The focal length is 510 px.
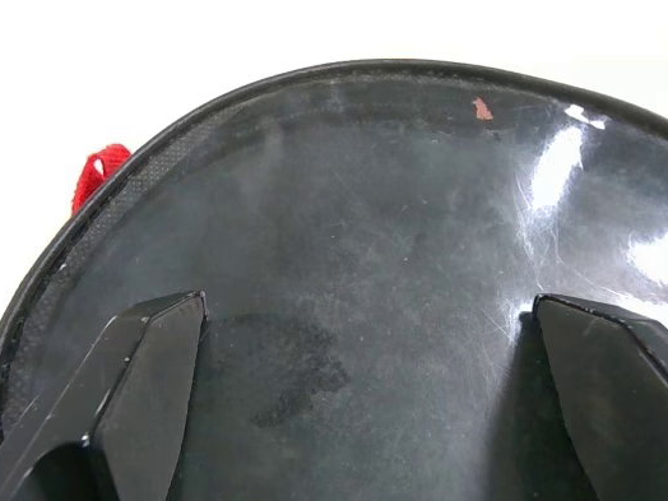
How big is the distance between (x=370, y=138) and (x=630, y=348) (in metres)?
0.084

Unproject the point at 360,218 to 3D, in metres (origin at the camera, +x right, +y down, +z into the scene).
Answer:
(0.006, -0.008, 0.122)

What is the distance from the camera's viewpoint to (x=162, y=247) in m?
0.114

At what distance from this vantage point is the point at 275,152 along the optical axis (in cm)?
13.3

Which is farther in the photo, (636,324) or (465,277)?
(465,277)

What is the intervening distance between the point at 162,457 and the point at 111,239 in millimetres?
58

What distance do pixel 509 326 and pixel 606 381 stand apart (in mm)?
30

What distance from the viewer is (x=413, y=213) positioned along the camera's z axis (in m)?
0.123

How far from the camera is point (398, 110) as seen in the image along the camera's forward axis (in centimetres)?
14.1

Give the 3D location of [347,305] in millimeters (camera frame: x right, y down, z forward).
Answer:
(3, 12, 108)

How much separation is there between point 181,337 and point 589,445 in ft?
0.232

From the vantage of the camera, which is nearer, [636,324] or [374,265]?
[636,324]

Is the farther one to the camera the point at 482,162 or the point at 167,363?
the point at 482,162

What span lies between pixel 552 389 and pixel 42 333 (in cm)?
10.3

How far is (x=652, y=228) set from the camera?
120mm

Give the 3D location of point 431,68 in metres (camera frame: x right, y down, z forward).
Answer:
(0.028, -0.053, 0.149)

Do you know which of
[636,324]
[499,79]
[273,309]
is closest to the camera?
[636,324]

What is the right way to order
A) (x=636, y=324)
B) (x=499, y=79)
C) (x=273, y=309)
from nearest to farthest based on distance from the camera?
(x=636, y=324) < (x=273, y=309) < (x=499, y=79)

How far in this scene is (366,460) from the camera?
0.090 m

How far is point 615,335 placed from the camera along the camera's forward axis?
0.249ft

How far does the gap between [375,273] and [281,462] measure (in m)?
0.045

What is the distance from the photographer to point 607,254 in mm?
116

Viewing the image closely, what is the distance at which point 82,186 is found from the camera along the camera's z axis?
0.435 ft
